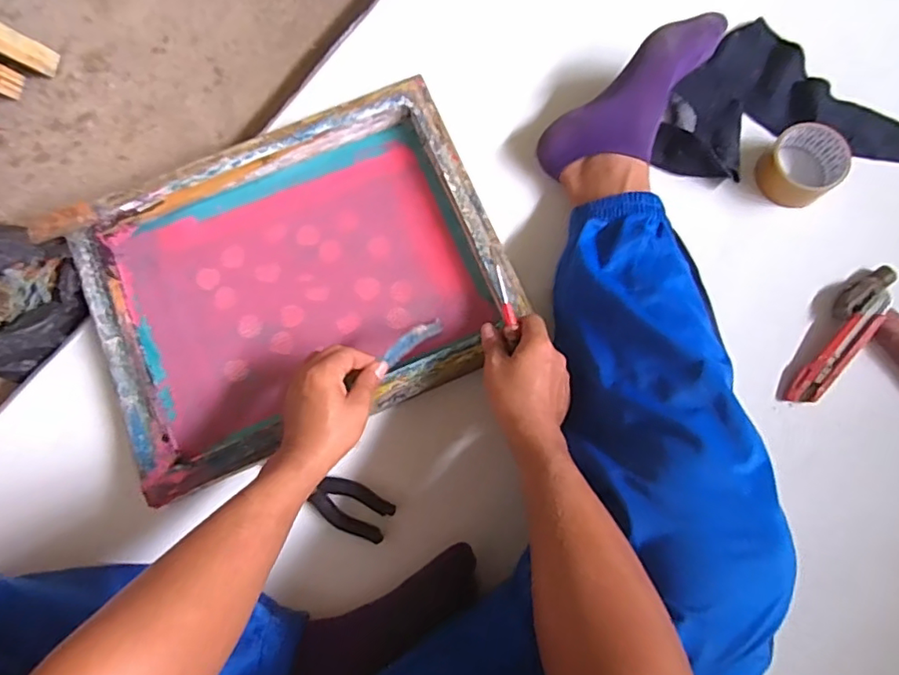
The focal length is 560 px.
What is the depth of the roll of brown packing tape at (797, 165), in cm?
63.7
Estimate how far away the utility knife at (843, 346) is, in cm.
61.4
